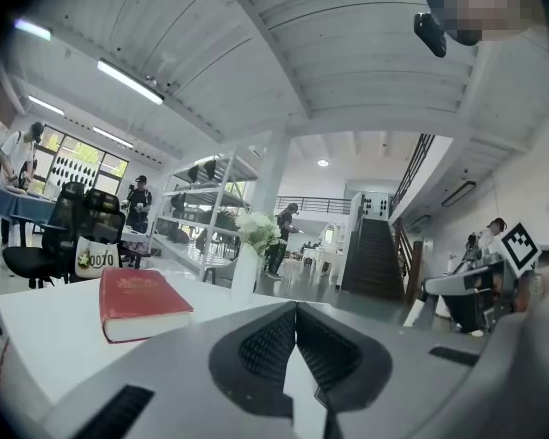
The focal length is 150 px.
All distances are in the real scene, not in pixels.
Q: Can you estimate how far the spot at (336, 210) is from the spot at (203, 167)? Roughly is fine. Write numbers in words.
A: six hundred sixty centimetres
Q: Distance to the spot at (156, 171) exceeds distance to the spot at (226, 112) by how much? Roughly is fine. Write numbers in words.
A: two hundred fourteen centimetres
Q: distance from camera to the spot at (336, 210)? Roughly is fine. Write numbers in words.
A: seven hundred fifteen centimetres
Q: Need to know the nearer one: the spot at (194, 112) or the spot at (203, 167).
A: the spot at (203, 167)
Q: What's farther from the viewpoint: the spot at (212, 164) or the spot at (270, 235)?
A: the spot at (212, 164)
Q: How far off is the spot at (226, 112) from the spot at (212, 164)? Roughly is fine. Write numbers in words.
A: one hundred twenty-nine centimetres
Q: Length of the straight line joining the spot at (194, 112) and the spot at (156, 171)? Roughly is fine. Write numbers in words.
A: three hundred twenty-six centimetres
